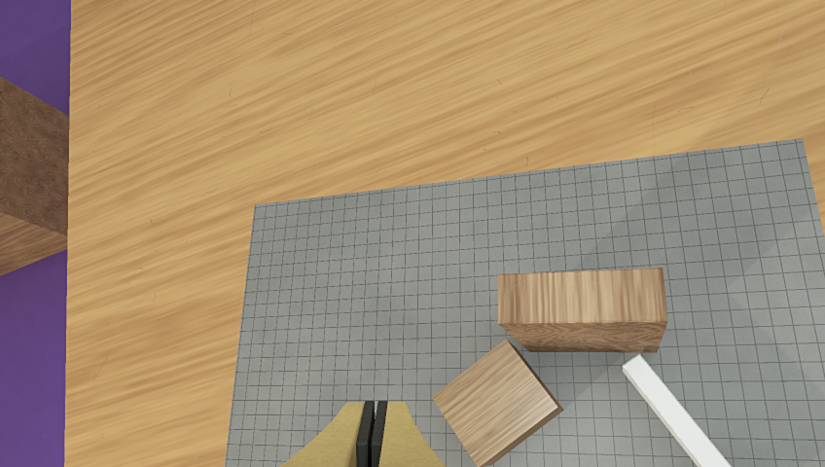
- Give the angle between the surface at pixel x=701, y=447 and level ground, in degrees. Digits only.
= 0
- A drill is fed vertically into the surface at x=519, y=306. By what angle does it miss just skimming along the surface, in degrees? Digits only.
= 90
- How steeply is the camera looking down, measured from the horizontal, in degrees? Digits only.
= 63
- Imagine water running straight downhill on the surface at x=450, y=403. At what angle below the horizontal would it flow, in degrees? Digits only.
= 0
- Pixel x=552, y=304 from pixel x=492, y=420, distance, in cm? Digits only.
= 9
